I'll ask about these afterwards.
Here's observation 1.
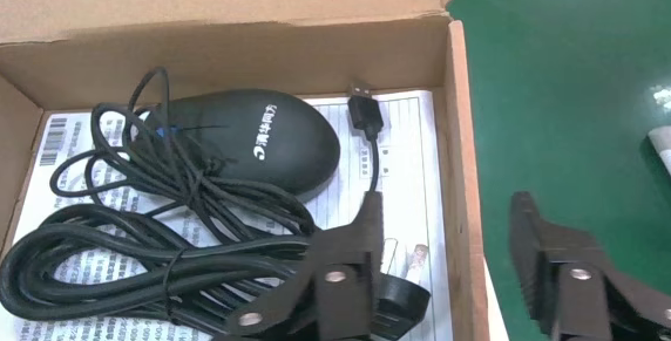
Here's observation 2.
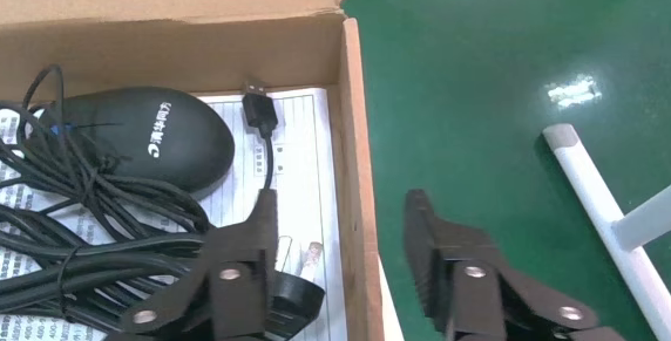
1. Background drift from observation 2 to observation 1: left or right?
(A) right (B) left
(A) right
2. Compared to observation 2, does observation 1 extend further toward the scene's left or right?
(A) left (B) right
(A) left
